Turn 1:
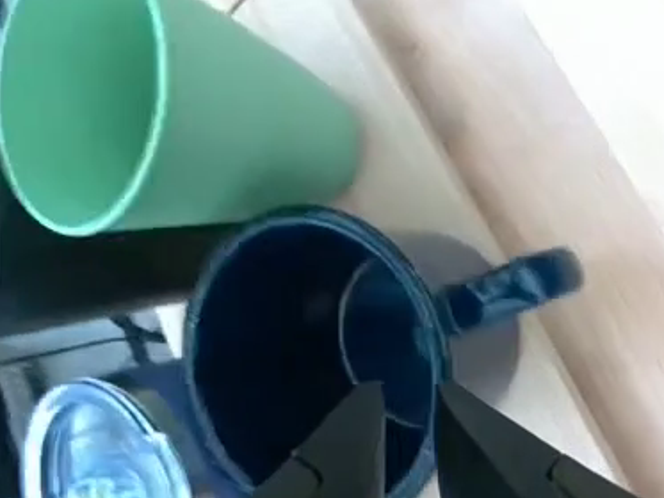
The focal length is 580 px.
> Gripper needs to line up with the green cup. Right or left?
left
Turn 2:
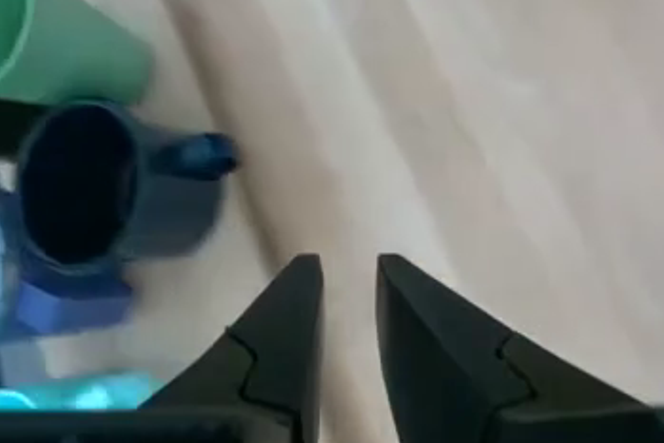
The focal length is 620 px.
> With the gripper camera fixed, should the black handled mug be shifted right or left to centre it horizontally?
right
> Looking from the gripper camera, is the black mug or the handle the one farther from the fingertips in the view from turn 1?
the black mug
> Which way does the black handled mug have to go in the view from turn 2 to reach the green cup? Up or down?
up
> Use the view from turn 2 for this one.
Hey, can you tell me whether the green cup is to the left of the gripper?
yes
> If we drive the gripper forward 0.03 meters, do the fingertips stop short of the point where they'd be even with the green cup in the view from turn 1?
yes
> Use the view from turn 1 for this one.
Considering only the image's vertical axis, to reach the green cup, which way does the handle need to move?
up
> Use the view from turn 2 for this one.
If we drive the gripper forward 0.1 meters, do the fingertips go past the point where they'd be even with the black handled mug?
no
